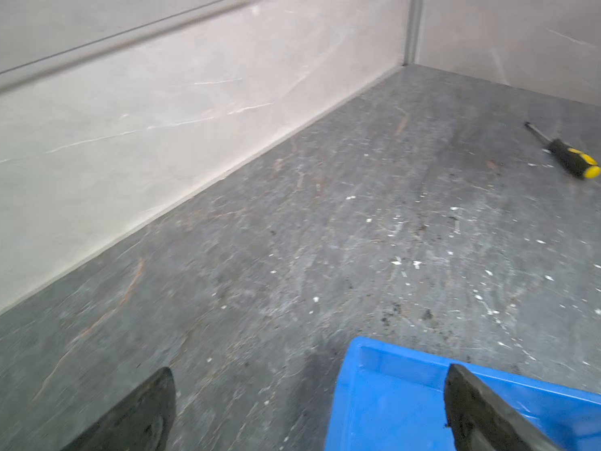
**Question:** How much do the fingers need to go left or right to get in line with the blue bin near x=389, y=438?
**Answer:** Right 7.3 cm

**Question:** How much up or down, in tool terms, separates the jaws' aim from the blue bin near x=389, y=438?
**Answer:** Down 17.1 cm

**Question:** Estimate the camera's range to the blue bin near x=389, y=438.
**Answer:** Roughly 24.0 cm

